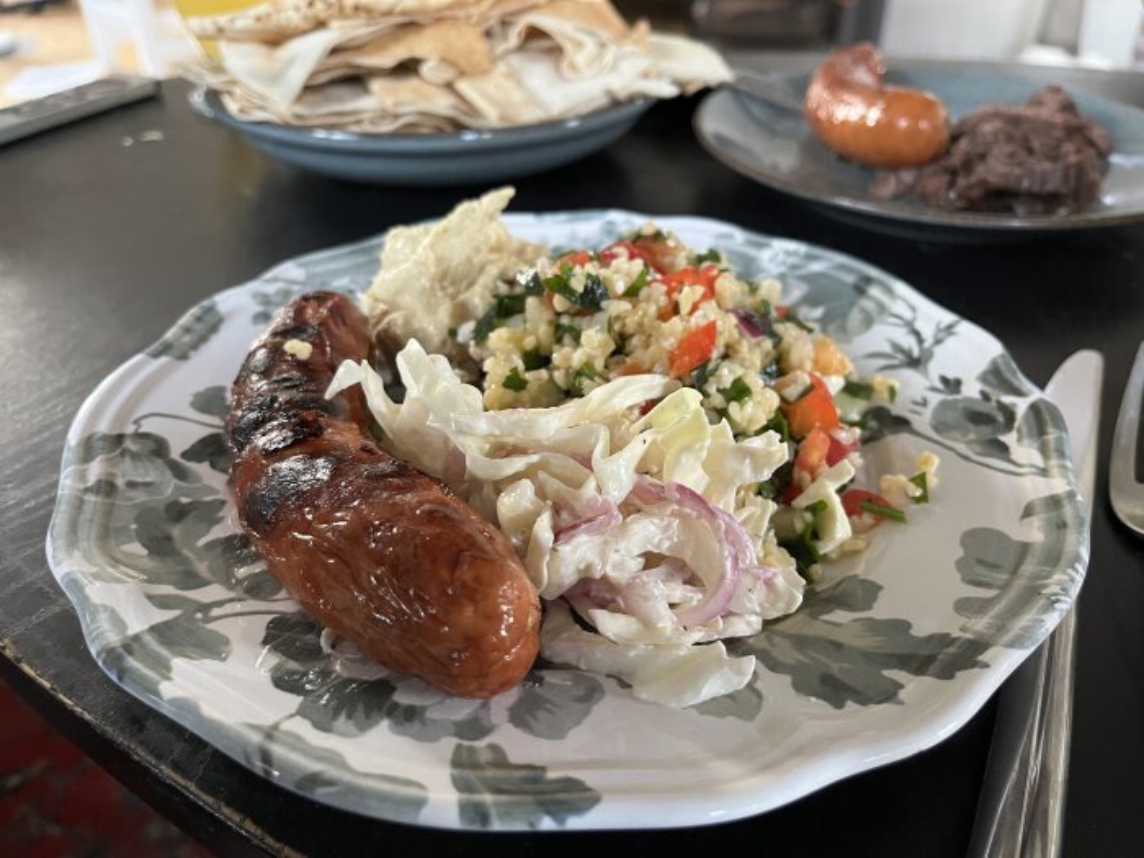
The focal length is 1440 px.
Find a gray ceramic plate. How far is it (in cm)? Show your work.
Position in the image: (433, 147)
Endpoints: (195, 108), (630, 128)
Size in pixels = √((630 - 195)² + (128 - 108)²) = 435 px
Physical size ≈ 18.1 cm
Depth = focal length · physical size / size in pixels = 1440 · 18.1 / 435 = 59.9 cm
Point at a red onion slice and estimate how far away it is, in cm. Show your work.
Position in the image: (726, 538)
Endpoints: (675, 482), (734, 597)
Size in pixels = √((734 - 675)² + (597 - 482)²) = 129 px
Physical size ≈ 3.3 cm
Depth = focal length · physical size / size in pixels = 1440 · 3.3 / 129 = 36.8 cm
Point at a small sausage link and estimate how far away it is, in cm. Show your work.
Position in the image: (368, 518)
Endpoints: (254, 348), (496, 692)
Size in pixels = √((496 - 254)² + (692 - 348)²) = 421 px
Physical size ≈ 9.8 cm
Depth = focal length · physical size / size in pixels = 1440 · 9.8 / 421 = 33.5 cm
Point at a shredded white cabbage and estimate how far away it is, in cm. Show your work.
Position in the image: (612, 517)
Endpoints: (342, 365), (778, 615)
Size in pixels = √((778 - 342)² + (615 - 365)²) = 503 px
Physical size ≈ 12.9 cm
Depth = focal length · physical size / size in pixels = 1440 · 12.9 / 503 = 36.9 cm
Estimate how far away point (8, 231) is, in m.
0.604
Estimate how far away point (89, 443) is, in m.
0.394
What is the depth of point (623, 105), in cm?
62.2
